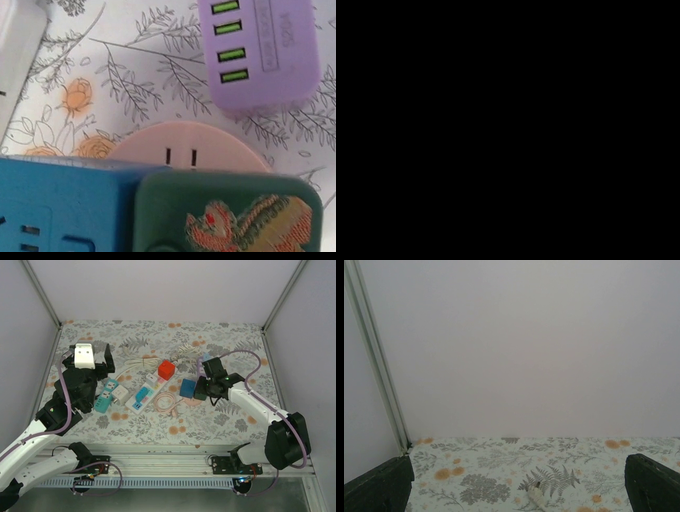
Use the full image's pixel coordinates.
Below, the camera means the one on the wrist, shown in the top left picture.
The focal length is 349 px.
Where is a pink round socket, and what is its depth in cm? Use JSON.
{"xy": [190, 145], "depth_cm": 16.2}
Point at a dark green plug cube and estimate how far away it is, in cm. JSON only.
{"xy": [230, 222], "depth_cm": 9.9}
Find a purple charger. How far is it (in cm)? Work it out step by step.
Location: (258, 43)
Opposite edges: (203, 48), (316, 34)
Size in the image = sqrt((316 - 203)^2 + (48 - 34)^2) = 114 px
Actual size ≈ 4.8 cm
Depth = focal length * actual size / size in the image = 349 * 4.8 / 114 = 14.7 cm
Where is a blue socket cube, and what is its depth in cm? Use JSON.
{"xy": [39, 237], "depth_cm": 11.5}
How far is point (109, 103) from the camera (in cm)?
20.4
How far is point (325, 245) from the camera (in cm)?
17.6
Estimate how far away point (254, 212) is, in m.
0.10
